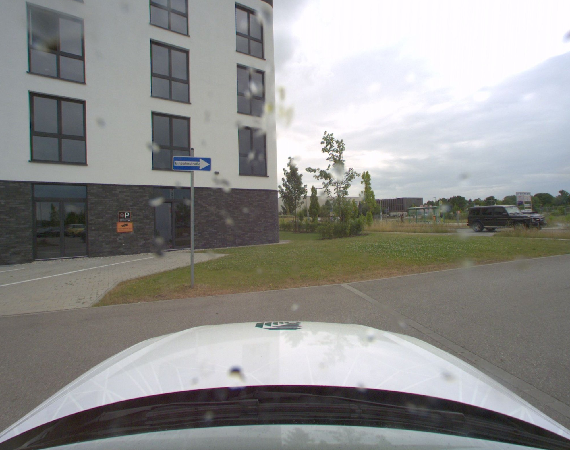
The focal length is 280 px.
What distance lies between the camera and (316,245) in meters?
12.9

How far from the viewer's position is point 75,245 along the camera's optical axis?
10.6 metres

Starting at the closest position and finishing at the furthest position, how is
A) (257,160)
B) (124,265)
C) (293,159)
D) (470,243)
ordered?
(124,265) → (470,243) → (257,160) → (293,159)

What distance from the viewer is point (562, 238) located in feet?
38.5

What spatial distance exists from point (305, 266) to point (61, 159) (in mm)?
10135

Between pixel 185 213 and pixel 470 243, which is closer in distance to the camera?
pixel 470 243

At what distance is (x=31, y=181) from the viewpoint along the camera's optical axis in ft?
31.7

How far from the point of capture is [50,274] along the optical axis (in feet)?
24.6

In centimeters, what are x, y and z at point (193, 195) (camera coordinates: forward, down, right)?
(1284, -139, -434)

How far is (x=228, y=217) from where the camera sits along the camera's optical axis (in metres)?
13.8

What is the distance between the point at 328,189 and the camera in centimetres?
1869

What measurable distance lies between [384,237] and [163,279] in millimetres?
12138

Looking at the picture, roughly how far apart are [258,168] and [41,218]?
31.6 feet

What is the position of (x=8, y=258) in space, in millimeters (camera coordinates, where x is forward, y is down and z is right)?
(9353, 1133, -9658)

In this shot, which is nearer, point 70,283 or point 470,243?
point 70,283

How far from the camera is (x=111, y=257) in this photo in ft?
35.8

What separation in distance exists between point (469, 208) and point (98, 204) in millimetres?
25293

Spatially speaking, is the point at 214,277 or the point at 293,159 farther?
the point at 293,159

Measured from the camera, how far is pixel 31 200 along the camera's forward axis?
9.69 m

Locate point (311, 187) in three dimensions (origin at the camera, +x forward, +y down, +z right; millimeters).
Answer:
(39470, -5295, 3680)

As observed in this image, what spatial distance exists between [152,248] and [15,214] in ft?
15.4

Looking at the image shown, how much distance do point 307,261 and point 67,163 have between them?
9826 millimetres

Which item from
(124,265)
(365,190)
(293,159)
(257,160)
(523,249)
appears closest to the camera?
(124,265)
